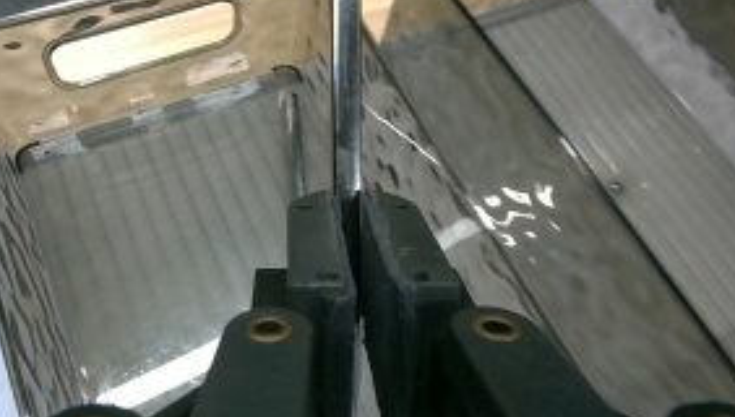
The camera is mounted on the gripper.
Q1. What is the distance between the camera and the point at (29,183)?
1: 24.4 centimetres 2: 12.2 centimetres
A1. 1: 24.4 centimetres

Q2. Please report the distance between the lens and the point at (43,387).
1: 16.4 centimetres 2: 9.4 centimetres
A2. 1: 16.4 centimetres

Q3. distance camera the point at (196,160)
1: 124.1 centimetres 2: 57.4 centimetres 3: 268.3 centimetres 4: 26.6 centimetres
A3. 4: 26.6 centimetres

